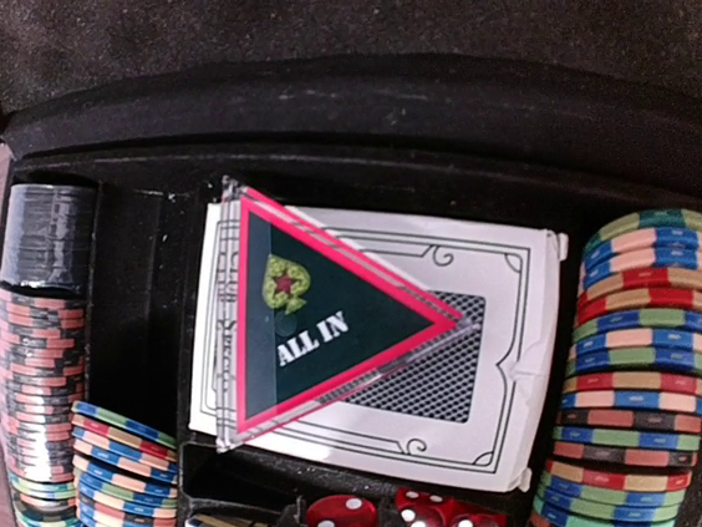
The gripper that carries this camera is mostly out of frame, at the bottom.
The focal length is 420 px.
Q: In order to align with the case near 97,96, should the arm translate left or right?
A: Compared with the jaws, the case is off to the left.
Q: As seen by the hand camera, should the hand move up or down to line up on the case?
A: Going by the hand-eye camera, the hand must shift toward the case up.
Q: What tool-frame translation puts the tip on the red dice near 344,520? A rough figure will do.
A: The hand-frame displacement from the fingertips to the red dice near 344,520 is 0 millimeters to the right, 8 millimeters up and 5 millimeters back.
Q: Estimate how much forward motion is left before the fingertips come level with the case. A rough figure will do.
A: Moving straight along its axis, the tool tip reaches the level of the case after 58 millimeters.
